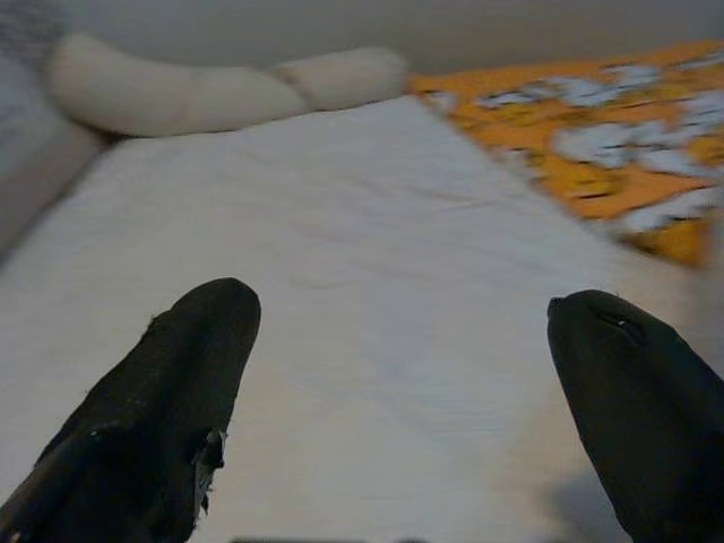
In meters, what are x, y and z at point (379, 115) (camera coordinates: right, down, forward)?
(0.024, -0.307, 0.908)

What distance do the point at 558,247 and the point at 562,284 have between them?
0.217 ft

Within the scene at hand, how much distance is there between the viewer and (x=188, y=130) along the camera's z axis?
931mm

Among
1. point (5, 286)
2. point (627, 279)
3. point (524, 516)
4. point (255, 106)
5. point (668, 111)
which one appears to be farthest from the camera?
point (255, 106)

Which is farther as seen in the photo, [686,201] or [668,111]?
[668,111]

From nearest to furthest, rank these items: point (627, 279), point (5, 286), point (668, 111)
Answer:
point (627, 279)
point (5, 286)
point (668, 111)

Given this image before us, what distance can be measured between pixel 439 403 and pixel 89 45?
97.5 cm

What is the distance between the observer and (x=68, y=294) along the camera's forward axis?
1.681 feet

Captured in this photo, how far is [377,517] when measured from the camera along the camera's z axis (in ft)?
0.943

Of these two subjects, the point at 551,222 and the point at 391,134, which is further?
the point at 391,134

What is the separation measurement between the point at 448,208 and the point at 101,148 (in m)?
0.732

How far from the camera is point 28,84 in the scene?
0.802 m

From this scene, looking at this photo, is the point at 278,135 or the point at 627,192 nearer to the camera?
the point at 627,192

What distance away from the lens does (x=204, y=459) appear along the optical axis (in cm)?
7.3

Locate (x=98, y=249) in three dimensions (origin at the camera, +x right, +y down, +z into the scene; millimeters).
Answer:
(-347, -29, 590)

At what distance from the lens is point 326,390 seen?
372 mm

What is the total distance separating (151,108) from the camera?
35.75 inches

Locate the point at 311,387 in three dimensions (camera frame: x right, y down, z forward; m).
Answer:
(-0.046, 0.095, 0.377)

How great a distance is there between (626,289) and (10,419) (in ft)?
1.800

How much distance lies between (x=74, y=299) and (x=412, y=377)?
386mm

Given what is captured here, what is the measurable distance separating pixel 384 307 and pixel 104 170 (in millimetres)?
664

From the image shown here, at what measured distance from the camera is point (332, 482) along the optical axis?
0.309m

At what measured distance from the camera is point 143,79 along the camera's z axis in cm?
90.2
